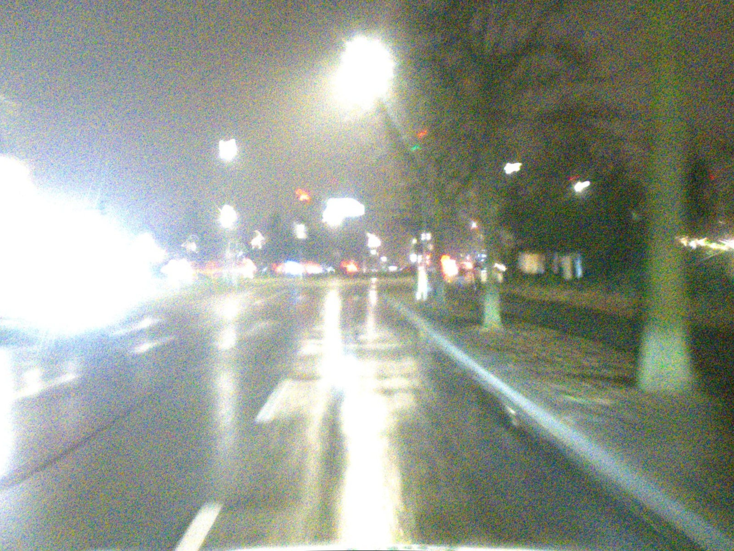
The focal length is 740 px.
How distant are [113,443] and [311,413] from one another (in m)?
2.43

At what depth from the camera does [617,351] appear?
13442mm

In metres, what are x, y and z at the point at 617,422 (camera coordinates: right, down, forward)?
(2.41, 1.35, 7.17)

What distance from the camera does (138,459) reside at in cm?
631

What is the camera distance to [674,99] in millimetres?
8186

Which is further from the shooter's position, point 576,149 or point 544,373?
point 576,149

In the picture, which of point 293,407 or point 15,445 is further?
point 293,407

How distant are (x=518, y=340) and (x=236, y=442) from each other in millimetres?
10110

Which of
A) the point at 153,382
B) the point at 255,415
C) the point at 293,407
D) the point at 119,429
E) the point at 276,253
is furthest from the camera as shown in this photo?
the point at 276,253

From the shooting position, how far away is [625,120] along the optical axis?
16.0 meters

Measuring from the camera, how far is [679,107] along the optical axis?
8.20 m

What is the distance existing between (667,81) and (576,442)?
406 cm

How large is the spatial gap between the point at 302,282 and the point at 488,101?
61543 mm

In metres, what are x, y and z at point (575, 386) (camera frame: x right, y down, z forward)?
(2.54, 1.29, 9.05)

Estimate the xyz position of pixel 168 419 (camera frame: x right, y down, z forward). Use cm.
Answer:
(-212, 146, 789)

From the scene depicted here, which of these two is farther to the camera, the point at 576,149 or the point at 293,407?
the point at 576,149

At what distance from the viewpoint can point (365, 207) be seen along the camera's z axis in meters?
53.9

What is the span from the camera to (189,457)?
21.2 feet

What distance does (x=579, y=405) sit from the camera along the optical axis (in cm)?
797

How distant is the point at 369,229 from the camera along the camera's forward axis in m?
54.0

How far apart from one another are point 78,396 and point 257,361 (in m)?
3.93

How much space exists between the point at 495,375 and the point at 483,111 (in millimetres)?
8840

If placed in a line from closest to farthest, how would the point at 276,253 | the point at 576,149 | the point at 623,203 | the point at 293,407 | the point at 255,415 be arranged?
the point at 255,415 < the point at 293,407 < the point at 576,149 < the point at 623,203 < the point at 276,253
